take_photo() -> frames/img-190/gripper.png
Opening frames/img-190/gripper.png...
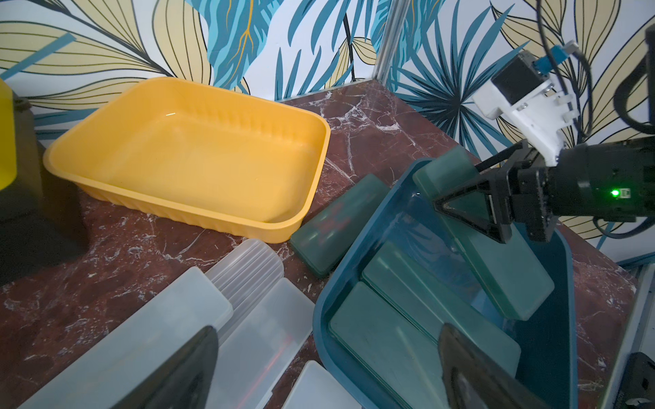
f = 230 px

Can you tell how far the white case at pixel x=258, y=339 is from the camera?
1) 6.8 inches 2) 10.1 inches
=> 2) 10.1 inches
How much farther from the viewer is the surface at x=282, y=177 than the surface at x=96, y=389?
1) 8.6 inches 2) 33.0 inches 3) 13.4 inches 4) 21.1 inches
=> 1) 8.6 inches
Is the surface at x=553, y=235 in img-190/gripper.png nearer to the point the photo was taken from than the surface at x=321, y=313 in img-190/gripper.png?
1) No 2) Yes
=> 1) No
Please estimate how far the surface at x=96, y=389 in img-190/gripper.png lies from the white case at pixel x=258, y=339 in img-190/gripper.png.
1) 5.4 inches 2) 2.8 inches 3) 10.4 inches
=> 1) 5.4 inches
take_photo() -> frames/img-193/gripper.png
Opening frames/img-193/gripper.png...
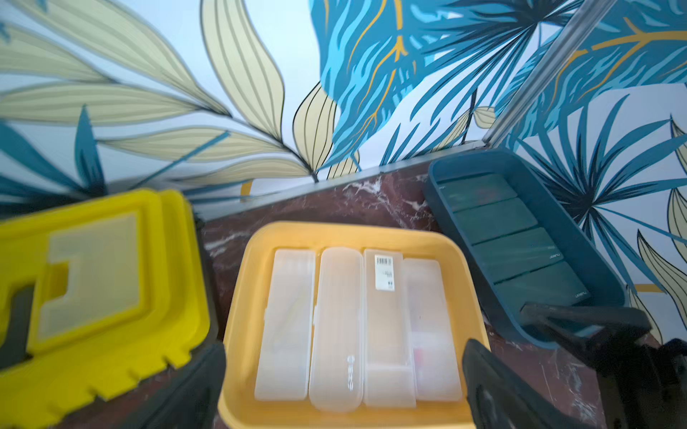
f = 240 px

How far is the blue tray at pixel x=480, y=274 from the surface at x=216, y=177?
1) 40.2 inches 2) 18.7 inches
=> 2) 18.7 inches
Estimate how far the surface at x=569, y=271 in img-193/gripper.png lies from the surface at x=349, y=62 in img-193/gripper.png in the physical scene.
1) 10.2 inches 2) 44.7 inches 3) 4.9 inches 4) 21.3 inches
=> 4) 21.3 inches
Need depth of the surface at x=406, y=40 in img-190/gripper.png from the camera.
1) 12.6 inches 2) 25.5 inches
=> 2) 25.5 inches
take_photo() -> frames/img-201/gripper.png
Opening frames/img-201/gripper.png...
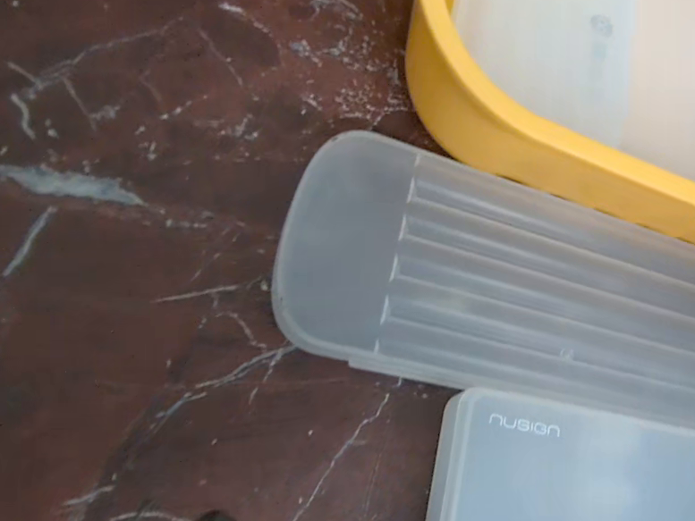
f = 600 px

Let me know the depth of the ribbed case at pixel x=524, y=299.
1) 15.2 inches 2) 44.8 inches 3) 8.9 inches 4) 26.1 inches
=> 3) 8.9 inches
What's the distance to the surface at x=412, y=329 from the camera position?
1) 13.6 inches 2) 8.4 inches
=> 2) 8.4 inches
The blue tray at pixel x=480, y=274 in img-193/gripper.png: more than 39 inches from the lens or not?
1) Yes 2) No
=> 2) No
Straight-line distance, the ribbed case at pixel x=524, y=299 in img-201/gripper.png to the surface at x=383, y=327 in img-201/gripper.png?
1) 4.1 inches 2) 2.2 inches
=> 2) 2.2 inches
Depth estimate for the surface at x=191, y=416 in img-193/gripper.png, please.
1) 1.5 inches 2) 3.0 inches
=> 2) 3.0 inches
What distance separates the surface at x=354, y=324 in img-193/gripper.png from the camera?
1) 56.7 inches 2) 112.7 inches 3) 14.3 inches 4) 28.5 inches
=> 3) 14.3 inches
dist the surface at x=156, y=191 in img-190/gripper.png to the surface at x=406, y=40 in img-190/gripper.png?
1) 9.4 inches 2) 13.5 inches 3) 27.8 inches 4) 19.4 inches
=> 3) 27.8 inches
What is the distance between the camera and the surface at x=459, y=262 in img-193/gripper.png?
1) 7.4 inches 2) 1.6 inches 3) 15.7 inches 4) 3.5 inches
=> 3) 15.7 inches
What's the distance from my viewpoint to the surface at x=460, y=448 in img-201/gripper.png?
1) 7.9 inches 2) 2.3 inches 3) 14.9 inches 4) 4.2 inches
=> 1) 7.9 inches
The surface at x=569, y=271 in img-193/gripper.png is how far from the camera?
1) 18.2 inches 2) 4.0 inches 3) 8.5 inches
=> 1) 18.2 inches
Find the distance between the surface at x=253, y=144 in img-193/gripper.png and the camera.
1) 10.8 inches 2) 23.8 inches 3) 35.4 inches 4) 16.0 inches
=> 4) 16.0 inches
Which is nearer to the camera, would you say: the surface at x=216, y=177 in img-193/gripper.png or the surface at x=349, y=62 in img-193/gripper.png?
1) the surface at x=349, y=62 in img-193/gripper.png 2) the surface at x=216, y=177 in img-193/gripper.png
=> 1) the surface at x=349, y=62 in img-193/gripper.png
